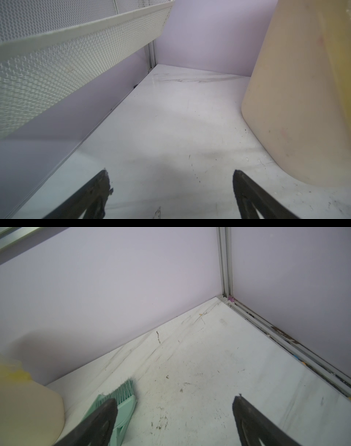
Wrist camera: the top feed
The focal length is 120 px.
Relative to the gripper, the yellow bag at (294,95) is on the right.
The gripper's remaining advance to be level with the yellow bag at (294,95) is 0.080 meters.
